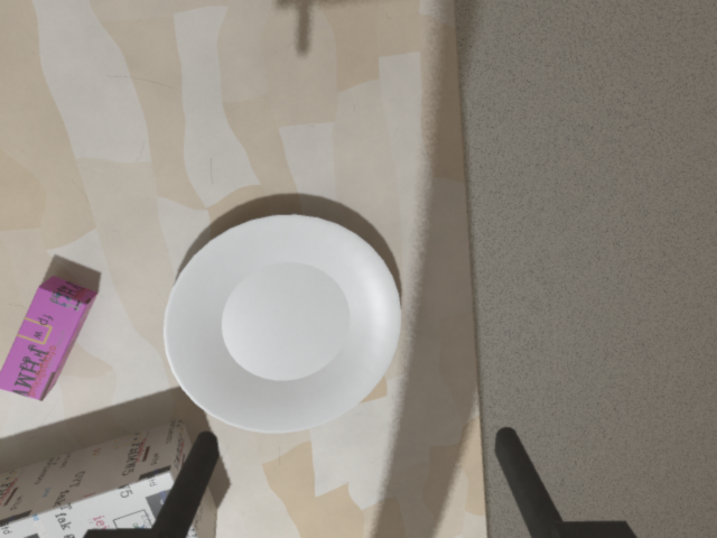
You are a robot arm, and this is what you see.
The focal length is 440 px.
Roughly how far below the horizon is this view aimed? About 69°.
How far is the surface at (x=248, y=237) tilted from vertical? About 68°.
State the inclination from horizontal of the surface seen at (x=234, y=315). About 0°.
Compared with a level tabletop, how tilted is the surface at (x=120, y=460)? About 90°.
